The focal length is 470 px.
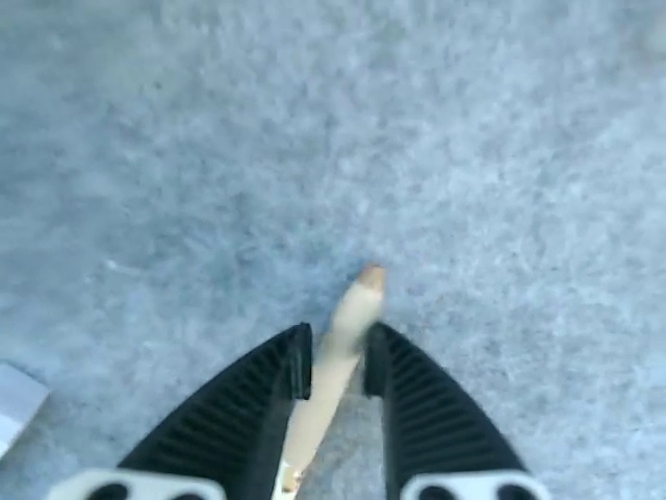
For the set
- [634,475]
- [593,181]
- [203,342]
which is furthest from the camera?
[634,475]

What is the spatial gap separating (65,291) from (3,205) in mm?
26

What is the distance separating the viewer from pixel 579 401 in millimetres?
139

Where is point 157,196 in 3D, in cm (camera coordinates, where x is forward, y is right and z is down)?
(11.3, -4.5, -1.3)

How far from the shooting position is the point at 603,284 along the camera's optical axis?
0.122m

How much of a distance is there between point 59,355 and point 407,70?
122mm

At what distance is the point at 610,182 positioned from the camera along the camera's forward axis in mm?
110

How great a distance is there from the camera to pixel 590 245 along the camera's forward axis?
0.383 feet

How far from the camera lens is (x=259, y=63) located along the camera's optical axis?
100 mm

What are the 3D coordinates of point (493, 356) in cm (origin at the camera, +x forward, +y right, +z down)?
(13.2, 4.2, 3.0)

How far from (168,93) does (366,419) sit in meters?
0.105

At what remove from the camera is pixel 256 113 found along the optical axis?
0.104 metres

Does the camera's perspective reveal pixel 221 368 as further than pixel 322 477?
No

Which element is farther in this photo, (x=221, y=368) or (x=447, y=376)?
(x=221, y=368)

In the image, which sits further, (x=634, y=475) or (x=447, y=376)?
(x=634, y=475)

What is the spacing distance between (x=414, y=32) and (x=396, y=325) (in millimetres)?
73

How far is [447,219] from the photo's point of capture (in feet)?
0.376

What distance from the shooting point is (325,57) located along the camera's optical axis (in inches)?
3.91

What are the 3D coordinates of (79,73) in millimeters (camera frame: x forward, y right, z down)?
(102, -57, -38)

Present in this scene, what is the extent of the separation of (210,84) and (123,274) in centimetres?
5.5

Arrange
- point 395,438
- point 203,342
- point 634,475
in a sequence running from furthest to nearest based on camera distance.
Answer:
point 634,475
point 203,342
point 395,438

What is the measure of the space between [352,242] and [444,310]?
32mm

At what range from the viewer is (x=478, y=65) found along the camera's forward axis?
0.327 feet
